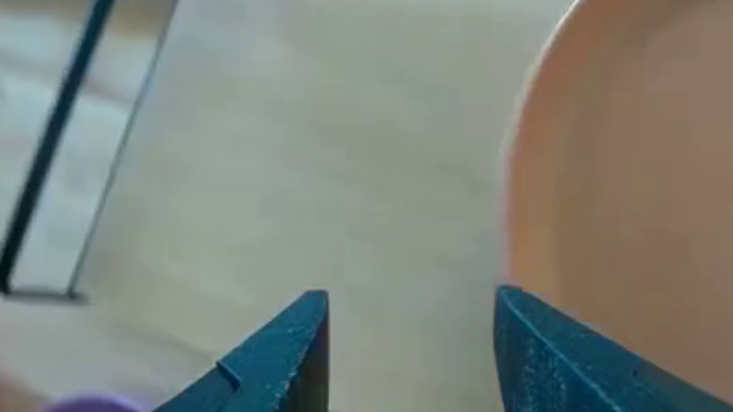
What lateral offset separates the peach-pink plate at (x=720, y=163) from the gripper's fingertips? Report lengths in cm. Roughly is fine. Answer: 9 cm to the right
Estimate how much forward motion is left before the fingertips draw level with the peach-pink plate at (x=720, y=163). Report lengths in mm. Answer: 67 mm
